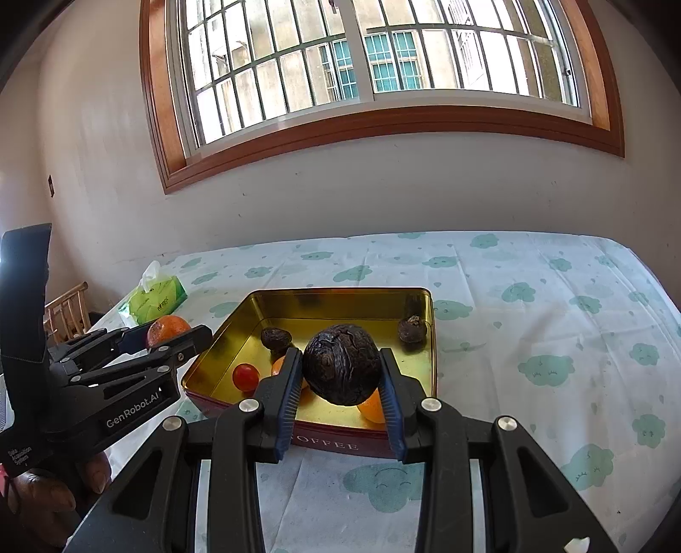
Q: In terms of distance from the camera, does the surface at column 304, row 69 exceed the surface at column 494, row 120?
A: Yep
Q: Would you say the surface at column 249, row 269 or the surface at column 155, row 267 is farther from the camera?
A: The surface at column 249, row 269
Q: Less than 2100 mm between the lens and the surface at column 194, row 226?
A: Yep
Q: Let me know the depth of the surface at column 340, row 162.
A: 618 mm
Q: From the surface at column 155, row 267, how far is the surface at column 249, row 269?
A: 206 mm
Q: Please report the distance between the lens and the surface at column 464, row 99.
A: 504 mm
